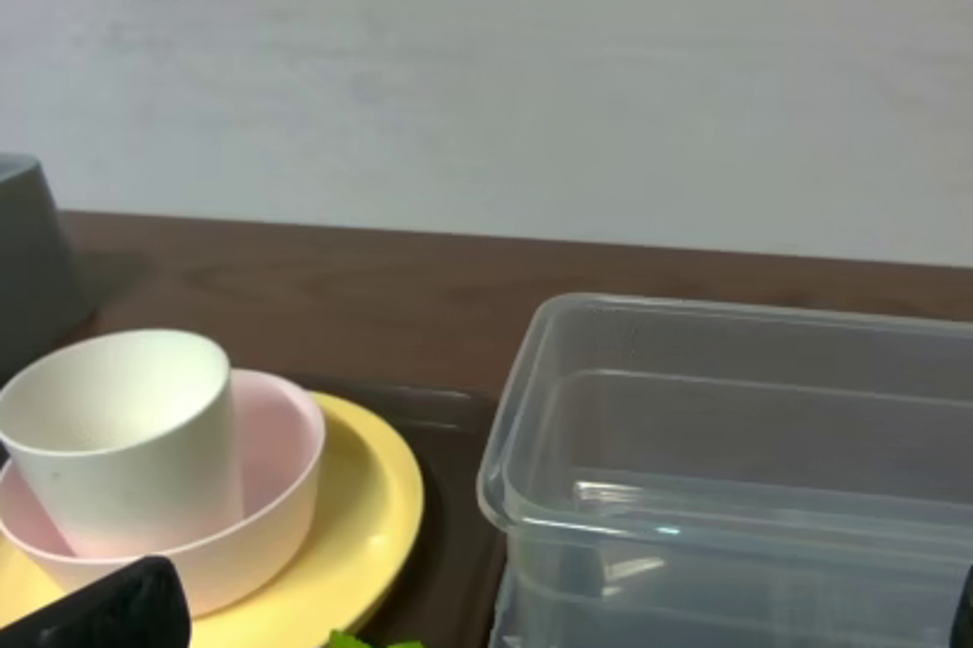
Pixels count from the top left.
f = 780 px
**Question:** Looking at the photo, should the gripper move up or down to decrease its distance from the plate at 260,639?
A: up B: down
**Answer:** B: down

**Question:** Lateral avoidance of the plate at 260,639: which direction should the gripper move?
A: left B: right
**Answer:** B: right

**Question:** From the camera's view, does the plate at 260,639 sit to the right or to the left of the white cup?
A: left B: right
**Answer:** B: right

